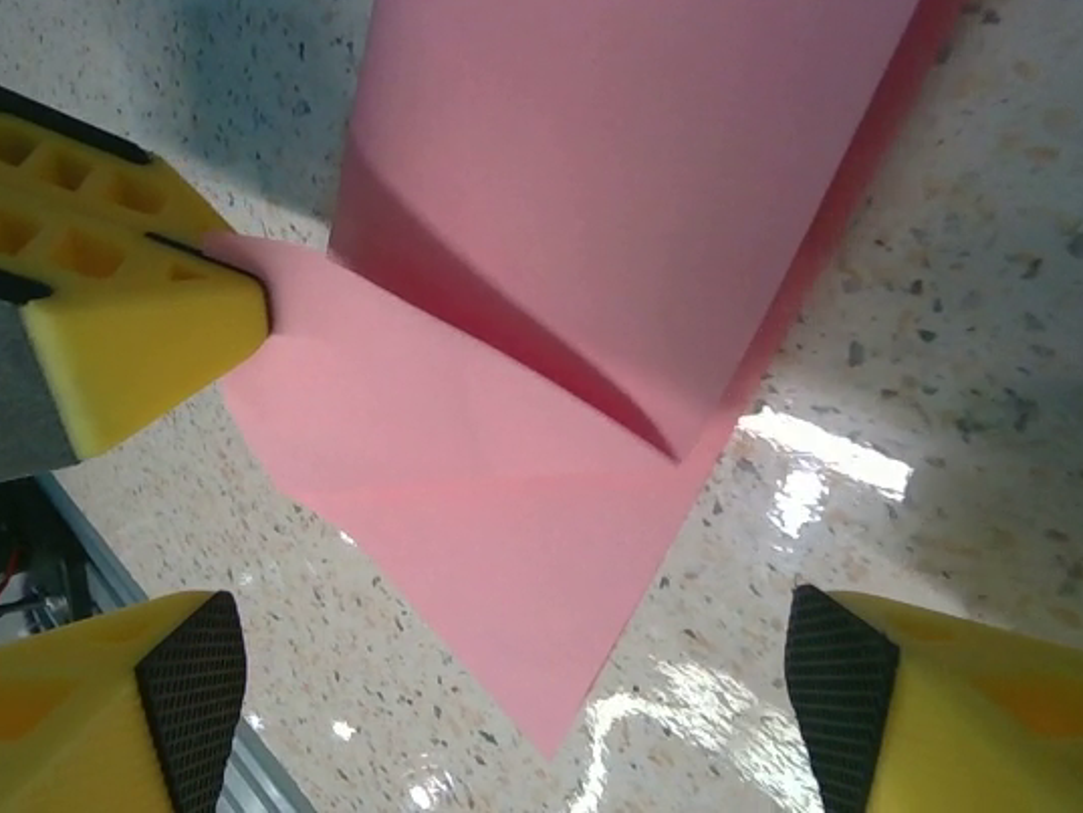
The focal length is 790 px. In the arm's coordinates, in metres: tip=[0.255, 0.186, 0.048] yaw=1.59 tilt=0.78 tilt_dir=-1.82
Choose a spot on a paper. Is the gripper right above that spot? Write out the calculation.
Paper: at (634, 45)
Spot straight below the gripper: (701, 507)
Offset right in the picture ~ -0.014 m
Offset up in the picture ~ 0.067 m
Picture right, in the arm's axes = (cos(yaw), sin(yaw)) = (cos(1.59), sin(1.59)) = (-0.019, 1.000)
Picture up, in the arm's axes = (-sin(yaw), cos(yaw)) = (-1.000, -0.019)
Move = offset right * picture right + offset up * picture up = -0.014 * (-0.019, 1.000) + 0.067 * (-1.000, -0.019) = (-0.067, -0.015) m
Goal = tip + move = (0.255, 0.186) + (-0.067, -0.015) = (0.188, 0.171) m
Length of the move = sqrt((-0.067)**2 + (-0.015)**2) = 0.069 m
Lined up (within 0.02 m)? 0.069 >= 0.02, so no
